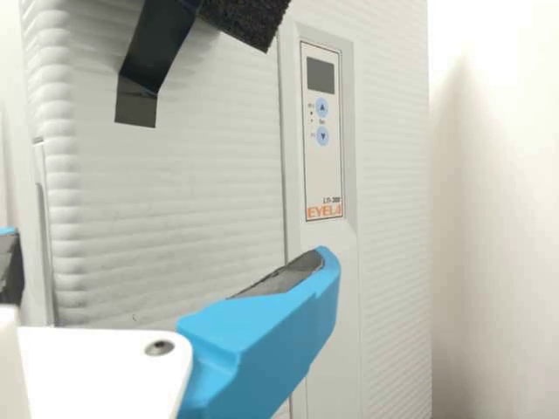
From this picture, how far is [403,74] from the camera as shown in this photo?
0.22m

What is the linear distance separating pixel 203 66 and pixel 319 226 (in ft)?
0.29

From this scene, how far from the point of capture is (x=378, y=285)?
21.4 centimetres

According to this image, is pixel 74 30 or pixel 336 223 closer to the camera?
pixel 74 30

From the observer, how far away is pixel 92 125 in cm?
12.5

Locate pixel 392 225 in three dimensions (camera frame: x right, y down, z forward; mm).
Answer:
(64, 10, 221)

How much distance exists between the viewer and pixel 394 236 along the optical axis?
0.22m

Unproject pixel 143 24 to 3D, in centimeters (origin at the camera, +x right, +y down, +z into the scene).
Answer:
(-4.2, -5.6, 11.6)

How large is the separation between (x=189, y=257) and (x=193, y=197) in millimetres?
23

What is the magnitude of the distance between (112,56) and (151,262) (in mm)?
71

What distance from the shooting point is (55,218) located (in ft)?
0.41

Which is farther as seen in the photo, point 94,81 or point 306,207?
point 306,207

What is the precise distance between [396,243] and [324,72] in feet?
0.35

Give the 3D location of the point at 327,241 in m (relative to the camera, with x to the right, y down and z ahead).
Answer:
(0.022, 0.016, 0.188)

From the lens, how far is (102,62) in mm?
126

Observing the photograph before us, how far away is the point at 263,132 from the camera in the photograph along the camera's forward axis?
164 millimetres

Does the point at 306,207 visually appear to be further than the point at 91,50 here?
Yes

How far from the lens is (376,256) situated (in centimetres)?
21.2

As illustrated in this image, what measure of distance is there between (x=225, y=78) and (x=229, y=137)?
2.3 centimetres

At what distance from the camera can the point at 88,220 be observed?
12.5 cm

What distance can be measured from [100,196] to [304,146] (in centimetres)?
9.0
